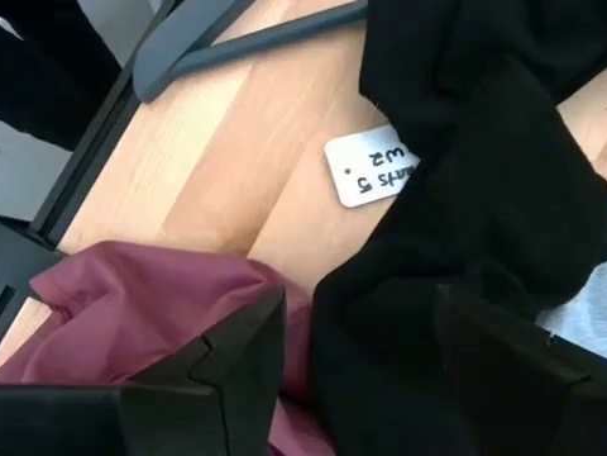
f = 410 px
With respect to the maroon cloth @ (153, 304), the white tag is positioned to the right in the frame.
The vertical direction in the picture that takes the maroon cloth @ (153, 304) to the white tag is up.
